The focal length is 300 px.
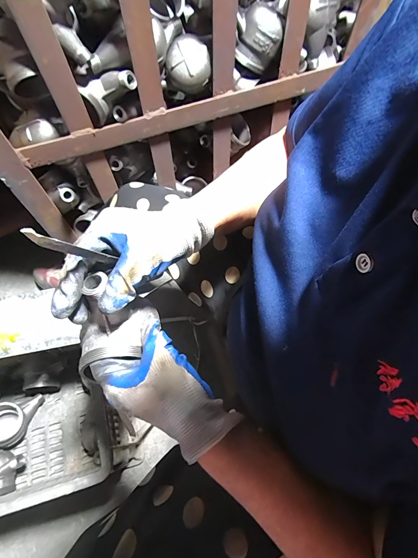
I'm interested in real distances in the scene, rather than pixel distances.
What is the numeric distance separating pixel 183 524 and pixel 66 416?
52.2 cm

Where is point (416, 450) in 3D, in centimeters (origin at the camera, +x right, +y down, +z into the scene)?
(10.7, 8.8, 15.7)

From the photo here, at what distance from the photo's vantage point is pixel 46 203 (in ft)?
2.00

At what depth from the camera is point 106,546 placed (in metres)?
0.32

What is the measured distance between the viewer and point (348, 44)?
55.7cm

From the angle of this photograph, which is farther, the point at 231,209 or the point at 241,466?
the point at 231,209

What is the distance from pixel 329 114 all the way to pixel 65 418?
80.1cm

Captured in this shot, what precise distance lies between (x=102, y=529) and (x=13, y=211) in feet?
2.55

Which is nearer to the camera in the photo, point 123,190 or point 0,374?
point 123,190

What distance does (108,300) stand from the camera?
26.3 centimetres

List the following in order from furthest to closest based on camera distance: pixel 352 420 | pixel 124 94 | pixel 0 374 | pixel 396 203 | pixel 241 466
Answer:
1. pixel 0 374
2. pixel 124 94
3. pixel 241 466
4. pixel 352 420
5. pixel 396 203

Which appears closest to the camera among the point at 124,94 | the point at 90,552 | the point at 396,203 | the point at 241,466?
the point at 396,203

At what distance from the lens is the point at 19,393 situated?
29.46 inches

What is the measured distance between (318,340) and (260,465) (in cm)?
11.8

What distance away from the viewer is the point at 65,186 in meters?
0.64

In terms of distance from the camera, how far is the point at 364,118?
20.7 centimetres

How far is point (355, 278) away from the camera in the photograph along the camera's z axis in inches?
7.28

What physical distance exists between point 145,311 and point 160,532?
228 mm

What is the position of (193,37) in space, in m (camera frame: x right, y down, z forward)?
(-0.025, -0.395, 0.498)

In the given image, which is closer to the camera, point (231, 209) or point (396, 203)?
point (396, 203)

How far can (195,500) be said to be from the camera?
1.089 ft

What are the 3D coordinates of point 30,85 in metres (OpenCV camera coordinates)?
(-0.273, -0.295, 0.465)

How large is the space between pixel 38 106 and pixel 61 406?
0.65m
